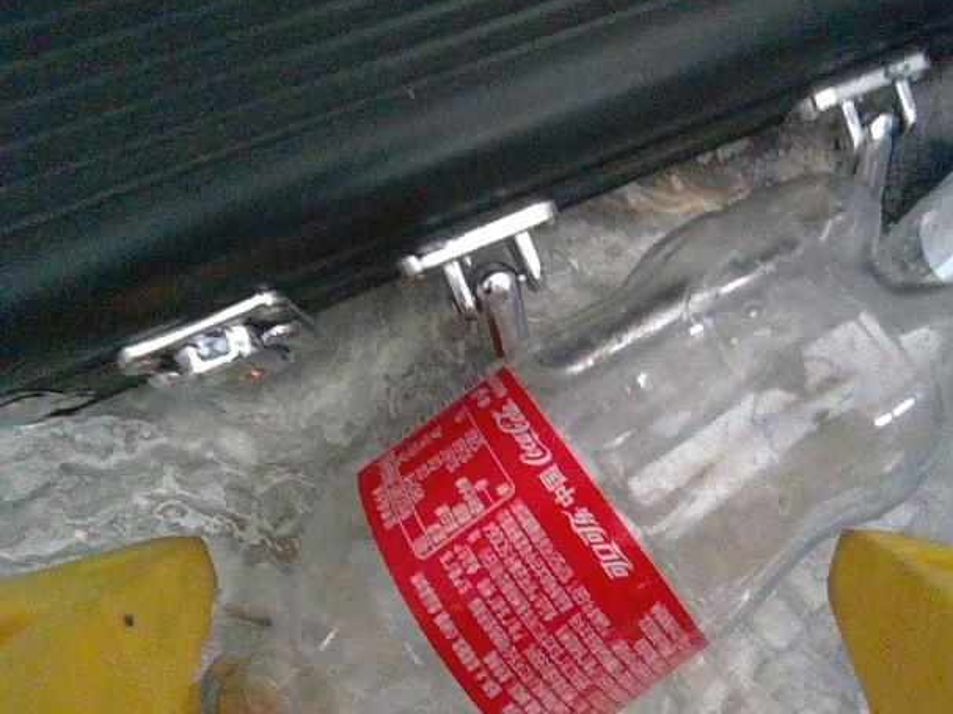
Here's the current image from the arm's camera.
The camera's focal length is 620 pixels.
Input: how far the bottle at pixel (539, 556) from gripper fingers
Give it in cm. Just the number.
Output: 1.1
